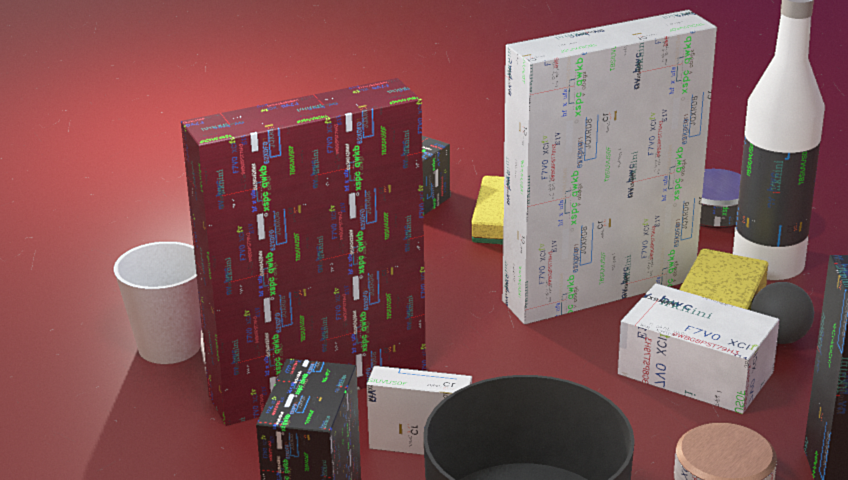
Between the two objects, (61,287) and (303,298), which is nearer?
(303,298)

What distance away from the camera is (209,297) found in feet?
4.488

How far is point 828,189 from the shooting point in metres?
1.804

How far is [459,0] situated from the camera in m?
2.341

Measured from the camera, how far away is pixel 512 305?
5.187 feet

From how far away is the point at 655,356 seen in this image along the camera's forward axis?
1453 mm

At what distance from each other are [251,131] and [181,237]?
45.5 cm

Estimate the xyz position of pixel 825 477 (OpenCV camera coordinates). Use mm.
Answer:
(339, 201, 1309)

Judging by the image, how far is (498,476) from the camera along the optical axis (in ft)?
4.425

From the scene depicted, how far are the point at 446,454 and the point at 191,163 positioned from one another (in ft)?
1.079

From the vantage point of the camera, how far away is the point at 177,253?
1.530 metres

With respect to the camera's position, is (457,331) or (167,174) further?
(167,174)

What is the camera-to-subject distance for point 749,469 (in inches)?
51.30

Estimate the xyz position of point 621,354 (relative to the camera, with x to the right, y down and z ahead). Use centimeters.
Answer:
(18.8, 10.9, 147.3)

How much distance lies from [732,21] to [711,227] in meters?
0.620

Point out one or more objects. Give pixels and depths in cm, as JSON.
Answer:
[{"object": "cup", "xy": [162, 308], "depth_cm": 147.0}, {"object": "box", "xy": [307, 238], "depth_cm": 136.7}]

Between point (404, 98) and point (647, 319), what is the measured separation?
12.56 inches
